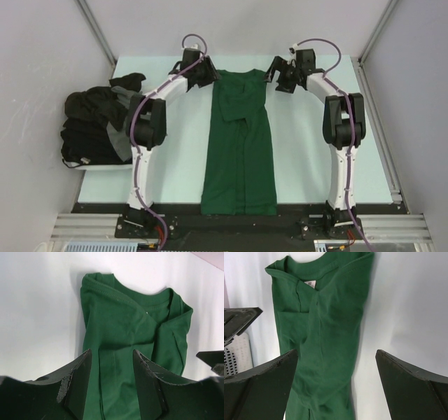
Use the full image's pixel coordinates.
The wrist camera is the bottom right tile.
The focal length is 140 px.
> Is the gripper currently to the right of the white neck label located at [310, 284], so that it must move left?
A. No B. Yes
B.
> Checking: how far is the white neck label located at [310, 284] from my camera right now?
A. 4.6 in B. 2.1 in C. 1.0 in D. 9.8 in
D.
